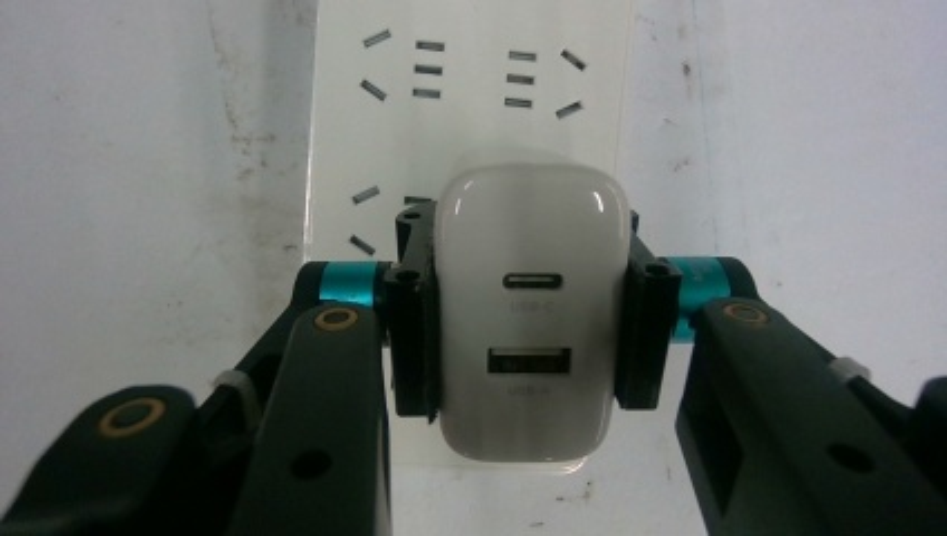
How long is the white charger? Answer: The estimate for the length of the white charger is 5.8 cm.
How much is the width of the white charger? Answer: Edge to edge, the white charger spans 3.3 cm.
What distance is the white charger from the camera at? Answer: From the viewpoint of this photo, the white charger is 8.7 cm away.
